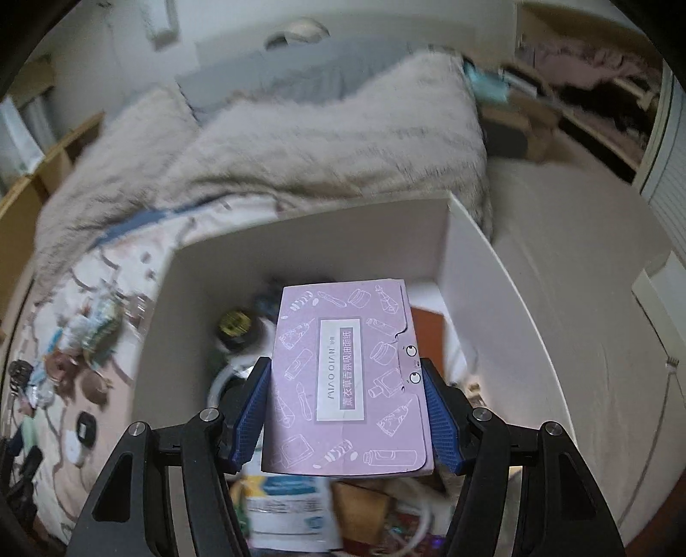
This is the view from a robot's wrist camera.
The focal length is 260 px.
> What's the straight distance from the spot at column 293, row 345 over to the spot at column 230, row 105? (Unit: centimeters) Digits only.
76.2
> Depth reading at the spot at column 293, row 345? (Unit: centimeters) Digits only.
11.5
> Less than 40 cm between the lens and the spot at column 230, row 105? Reply YES or NO.
NO
